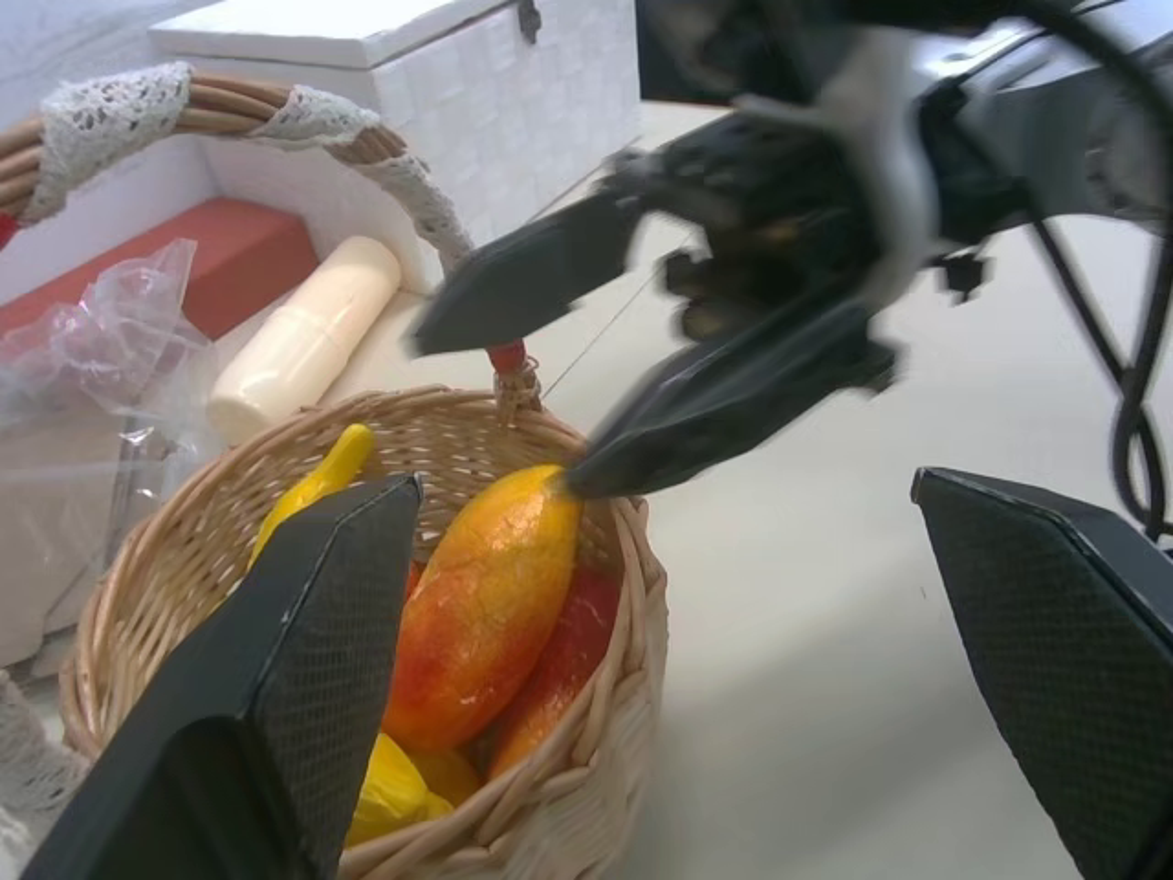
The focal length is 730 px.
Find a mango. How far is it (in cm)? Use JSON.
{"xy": [482, 613], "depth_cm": 23.5}
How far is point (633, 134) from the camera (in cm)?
73.7
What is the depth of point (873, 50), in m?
0.140
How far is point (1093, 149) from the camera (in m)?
0.185
